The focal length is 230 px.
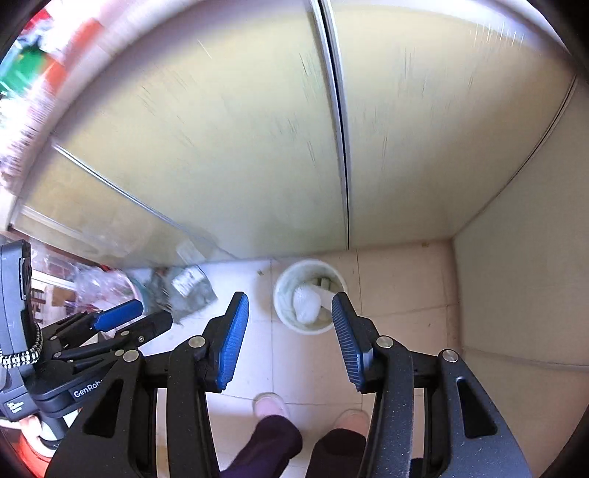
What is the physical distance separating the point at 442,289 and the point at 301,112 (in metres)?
0.626

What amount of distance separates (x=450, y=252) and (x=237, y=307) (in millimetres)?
682

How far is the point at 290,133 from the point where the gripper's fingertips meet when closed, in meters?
0.142

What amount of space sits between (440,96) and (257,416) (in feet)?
2.755

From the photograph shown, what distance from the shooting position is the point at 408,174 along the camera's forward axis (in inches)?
9.05

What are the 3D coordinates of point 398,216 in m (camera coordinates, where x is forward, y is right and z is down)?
(0.345, 0.183, -0.044)

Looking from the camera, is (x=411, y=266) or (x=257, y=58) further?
(x=411, y=266)

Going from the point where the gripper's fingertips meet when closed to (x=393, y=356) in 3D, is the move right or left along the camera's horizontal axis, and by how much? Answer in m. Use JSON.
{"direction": "right", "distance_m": 0.035}

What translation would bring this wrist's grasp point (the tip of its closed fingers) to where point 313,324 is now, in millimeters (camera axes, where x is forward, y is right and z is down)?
(431, 64, 175)

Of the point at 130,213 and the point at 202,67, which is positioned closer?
the point at 202,67

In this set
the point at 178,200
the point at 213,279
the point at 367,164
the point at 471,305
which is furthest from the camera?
the point at 213,279

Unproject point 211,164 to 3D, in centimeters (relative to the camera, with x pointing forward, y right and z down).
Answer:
(21.8, -8.1, -8.2)

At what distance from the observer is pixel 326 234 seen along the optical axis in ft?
1.442

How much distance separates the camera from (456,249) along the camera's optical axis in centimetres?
50.8

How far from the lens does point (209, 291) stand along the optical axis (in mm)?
737

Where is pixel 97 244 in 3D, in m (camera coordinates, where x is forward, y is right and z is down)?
(0.436, -0.499, 0.004)

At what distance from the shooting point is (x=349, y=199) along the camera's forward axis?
0.981 feet

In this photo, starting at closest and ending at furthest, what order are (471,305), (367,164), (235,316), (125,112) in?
(235,316) → (125,112) → (367,164) → (471,305)

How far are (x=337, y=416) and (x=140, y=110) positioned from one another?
2.636ft

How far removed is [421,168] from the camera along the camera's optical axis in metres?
0.216

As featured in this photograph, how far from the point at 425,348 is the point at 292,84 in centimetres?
69.0

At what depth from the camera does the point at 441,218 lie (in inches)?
13.64

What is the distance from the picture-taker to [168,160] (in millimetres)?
202

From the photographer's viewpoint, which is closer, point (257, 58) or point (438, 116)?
point (257, 58)

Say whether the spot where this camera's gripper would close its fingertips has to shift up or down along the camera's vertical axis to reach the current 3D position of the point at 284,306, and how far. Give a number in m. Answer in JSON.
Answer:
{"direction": "down", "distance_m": 0.124}

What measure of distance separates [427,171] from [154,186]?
336 mm

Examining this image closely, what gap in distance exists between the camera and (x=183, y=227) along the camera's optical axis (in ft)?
1.251
